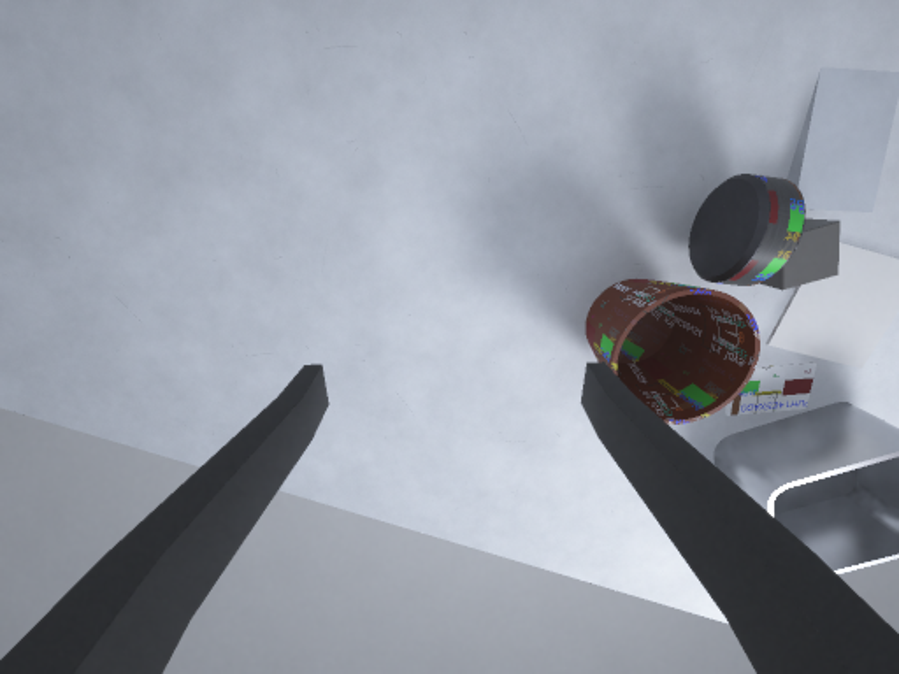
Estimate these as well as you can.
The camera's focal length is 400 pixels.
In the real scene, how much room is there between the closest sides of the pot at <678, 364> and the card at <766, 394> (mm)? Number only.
81
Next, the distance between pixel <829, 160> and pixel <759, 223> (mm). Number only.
131
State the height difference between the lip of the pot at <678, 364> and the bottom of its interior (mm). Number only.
91
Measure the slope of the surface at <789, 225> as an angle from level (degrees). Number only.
11
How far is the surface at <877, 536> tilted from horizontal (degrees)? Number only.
90
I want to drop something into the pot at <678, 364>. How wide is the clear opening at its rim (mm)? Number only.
104
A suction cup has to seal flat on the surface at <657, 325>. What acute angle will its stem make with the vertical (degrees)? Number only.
0
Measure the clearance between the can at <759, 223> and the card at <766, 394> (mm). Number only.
115
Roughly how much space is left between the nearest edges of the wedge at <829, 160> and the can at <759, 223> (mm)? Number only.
39
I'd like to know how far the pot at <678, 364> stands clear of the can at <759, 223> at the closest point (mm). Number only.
13
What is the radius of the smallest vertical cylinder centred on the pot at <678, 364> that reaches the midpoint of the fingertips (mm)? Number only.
185
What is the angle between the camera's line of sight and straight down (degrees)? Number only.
19
